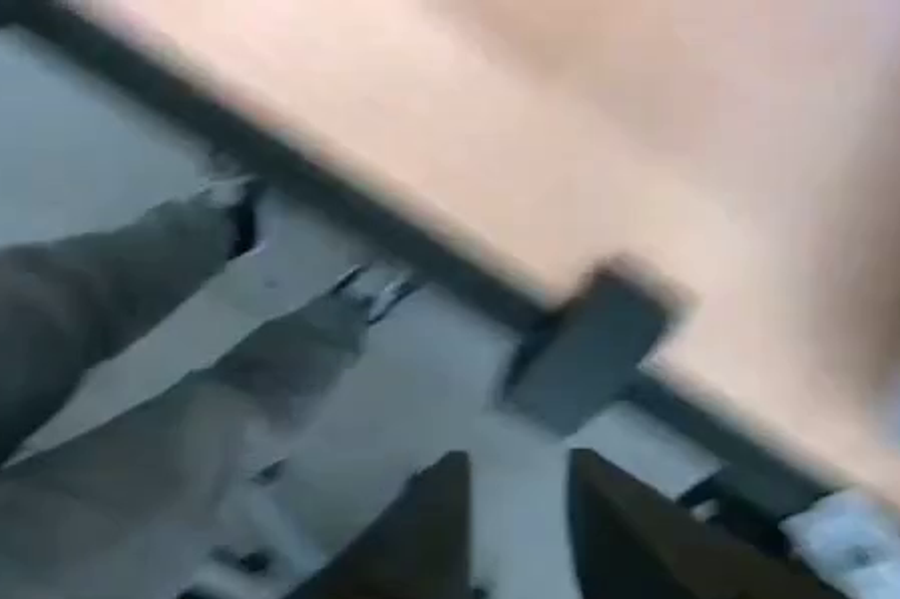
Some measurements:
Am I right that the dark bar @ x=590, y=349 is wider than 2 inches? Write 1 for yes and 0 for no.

0

